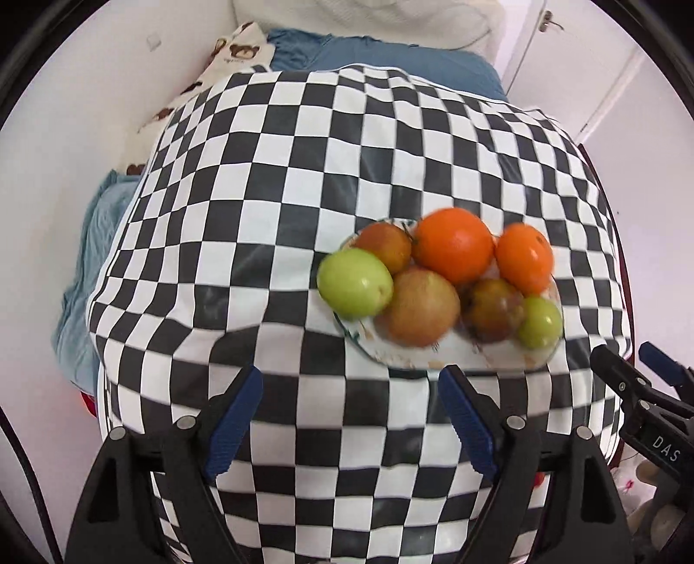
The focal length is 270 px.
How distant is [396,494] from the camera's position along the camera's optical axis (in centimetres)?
20.6

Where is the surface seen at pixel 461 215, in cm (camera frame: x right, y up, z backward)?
(10.2, 7.1, -21.5)

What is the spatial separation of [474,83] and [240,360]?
138.1 cm

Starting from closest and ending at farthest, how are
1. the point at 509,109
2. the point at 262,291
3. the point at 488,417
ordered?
the point at 488,417 → the point at 262,291 → the point at 509,109

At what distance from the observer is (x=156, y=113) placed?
2.242 ft

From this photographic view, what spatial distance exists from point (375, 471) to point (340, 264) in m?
0.191

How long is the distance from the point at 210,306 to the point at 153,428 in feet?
0.463

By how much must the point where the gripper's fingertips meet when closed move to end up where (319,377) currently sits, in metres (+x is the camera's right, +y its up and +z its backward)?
(-0.023, -0.034, -0.084)

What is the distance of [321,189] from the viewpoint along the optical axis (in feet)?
0.850

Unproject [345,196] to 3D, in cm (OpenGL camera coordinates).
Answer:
(-0.2, 10.3, -26.6)

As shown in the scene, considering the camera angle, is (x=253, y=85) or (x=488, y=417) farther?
(x=253, y=85)

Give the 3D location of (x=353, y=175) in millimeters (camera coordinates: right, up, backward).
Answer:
(7, 129, -267)

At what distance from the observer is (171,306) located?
0.239 metres

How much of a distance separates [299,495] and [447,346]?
208 mm

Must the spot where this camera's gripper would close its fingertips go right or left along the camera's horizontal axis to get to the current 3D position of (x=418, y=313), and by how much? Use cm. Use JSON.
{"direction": "right", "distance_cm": 5.6}

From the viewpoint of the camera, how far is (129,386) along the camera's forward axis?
0.188m

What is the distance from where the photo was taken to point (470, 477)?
0.206 meters

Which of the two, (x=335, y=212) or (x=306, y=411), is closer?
(x=306, y=411)

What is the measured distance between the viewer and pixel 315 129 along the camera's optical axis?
0.256m

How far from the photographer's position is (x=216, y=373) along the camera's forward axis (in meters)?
0.197

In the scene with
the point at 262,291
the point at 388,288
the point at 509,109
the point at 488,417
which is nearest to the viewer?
the point at 488,417

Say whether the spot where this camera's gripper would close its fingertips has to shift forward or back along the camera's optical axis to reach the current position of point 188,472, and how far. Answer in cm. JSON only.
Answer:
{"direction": "back", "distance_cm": 8.1}

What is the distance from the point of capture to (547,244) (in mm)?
193

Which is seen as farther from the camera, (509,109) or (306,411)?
(509,109)

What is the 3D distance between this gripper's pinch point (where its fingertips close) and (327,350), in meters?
0.098

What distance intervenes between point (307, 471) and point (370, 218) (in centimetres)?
25.8

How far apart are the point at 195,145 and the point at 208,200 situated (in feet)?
0.346
